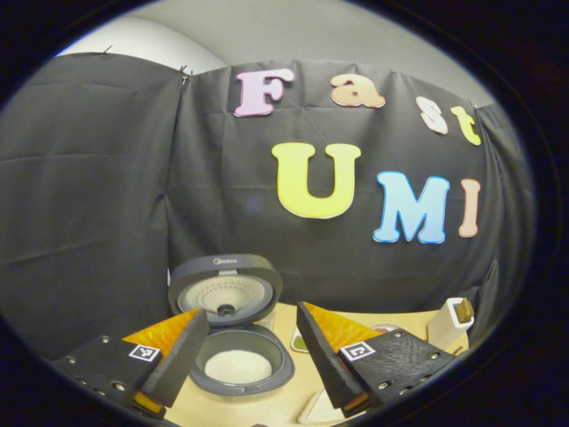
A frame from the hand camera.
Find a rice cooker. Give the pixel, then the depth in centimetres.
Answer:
(x=240, y=355), 38.9 cm
